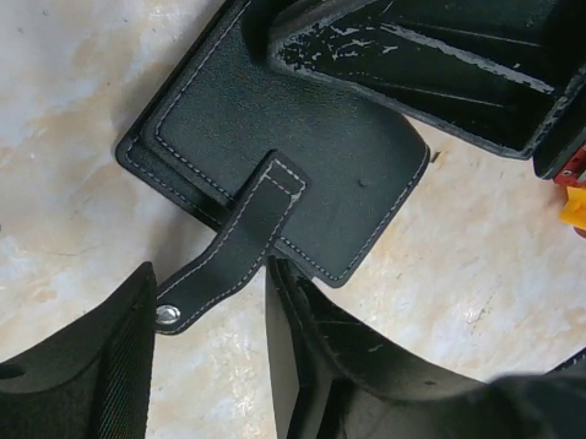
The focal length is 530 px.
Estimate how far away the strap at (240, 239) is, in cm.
18.8
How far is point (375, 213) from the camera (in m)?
0.209
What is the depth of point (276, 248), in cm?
19.6
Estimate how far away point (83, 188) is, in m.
0.170
